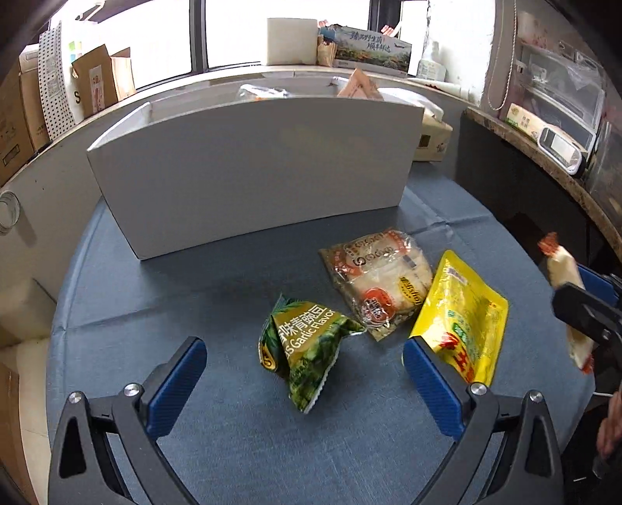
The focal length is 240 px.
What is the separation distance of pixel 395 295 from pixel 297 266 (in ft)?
0.262

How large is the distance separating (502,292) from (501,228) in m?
0.130

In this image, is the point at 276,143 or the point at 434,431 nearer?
the point at 434,431

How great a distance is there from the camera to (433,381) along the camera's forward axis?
0.076 m

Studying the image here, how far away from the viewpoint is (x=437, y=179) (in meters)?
0.314

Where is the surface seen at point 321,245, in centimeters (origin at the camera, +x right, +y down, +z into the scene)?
(1.3, -2.1, 20.9)

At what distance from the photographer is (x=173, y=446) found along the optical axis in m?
0.099

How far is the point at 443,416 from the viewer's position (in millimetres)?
64

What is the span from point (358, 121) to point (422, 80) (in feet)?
2.041

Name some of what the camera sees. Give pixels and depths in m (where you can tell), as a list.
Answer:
- clear cracker pack (379, 283)
- stone-topped counter (541, 158)
- green garlic-pea bag (306, 347): 0.114 m
- yellow pouch (462, 318): 0.137 m
- white box (252, 167): 0.165 m

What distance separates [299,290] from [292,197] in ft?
0.266

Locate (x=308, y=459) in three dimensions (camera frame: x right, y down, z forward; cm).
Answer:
(0.1, 10.8, 10.4)

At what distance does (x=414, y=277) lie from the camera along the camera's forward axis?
0.168 metres

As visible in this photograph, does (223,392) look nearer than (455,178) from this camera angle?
Yes

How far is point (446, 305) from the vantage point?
147 mm

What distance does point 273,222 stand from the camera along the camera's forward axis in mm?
216

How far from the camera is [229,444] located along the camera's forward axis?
10.6 cm

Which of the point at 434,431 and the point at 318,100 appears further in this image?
the point at 318,100
